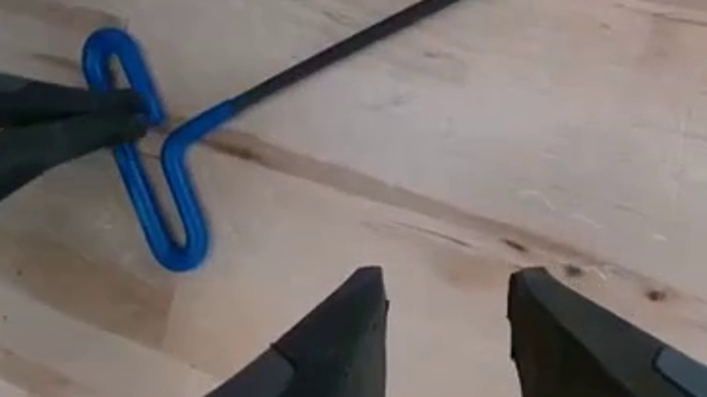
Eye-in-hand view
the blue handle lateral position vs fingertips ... 131 millimeters left
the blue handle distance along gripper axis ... 171 millimeters
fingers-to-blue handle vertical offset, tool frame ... 20 millimeters up
